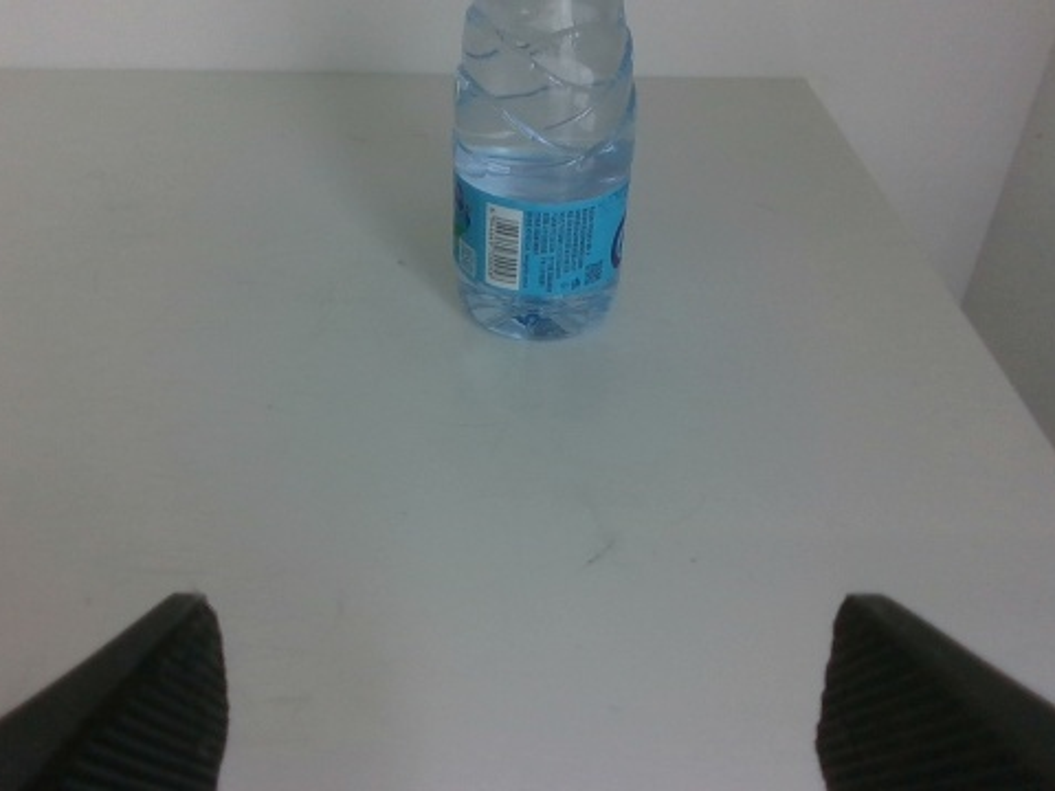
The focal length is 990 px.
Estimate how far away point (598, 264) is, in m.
0.357
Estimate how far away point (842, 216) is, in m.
0.451
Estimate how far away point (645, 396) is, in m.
0.346
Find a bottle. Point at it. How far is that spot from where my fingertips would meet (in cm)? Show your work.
Where the fingertips would meet: pixel (531, 658), depth ≈ 11.9 cm
Bottle: pixel (548, 106), depth ≈ 32.3 cm
Forward = object depth - fingertip depth = 32.3 - 11.9 = 20.4 cm
Right of the fingertips ≈ 1.7 cm
Down from the fingertips ≈ -12.5 cm
Total distance = √(forward² + right² + down²) = √(20.4² + 1.7² + (-12.5)²) = 24.0 cm
